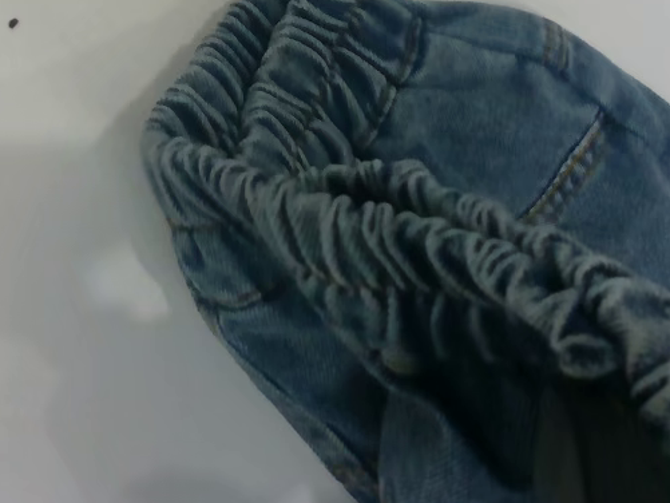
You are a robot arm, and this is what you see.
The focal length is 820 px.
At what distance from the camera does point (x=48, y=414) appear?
219 mm
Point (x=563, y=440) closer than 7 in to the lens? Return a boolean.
true
